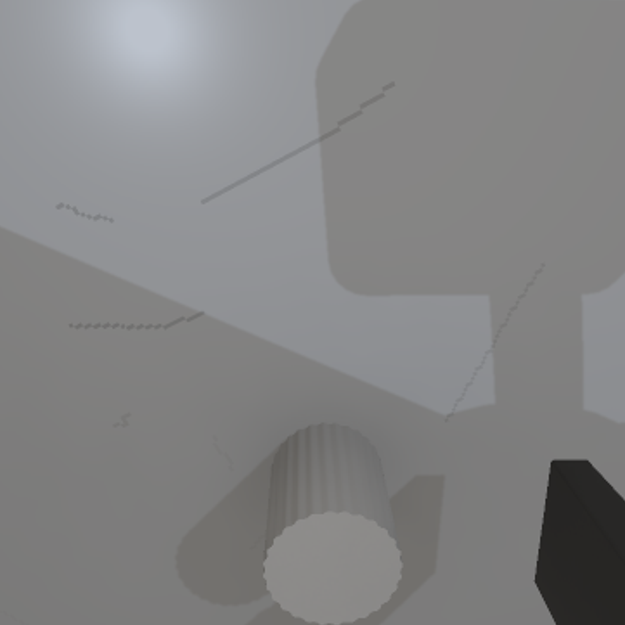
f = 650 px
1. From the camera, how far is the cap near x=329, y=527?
Around 9.9 cm.
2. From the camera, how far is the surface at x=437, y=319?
Around 12.1 cm.
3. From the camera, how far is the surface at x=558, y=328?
Around 12.2 cm.
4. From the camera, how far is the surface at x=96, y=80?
Around 10.9 cm.
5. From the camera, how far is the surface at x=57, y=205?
Around 11.4 cm.
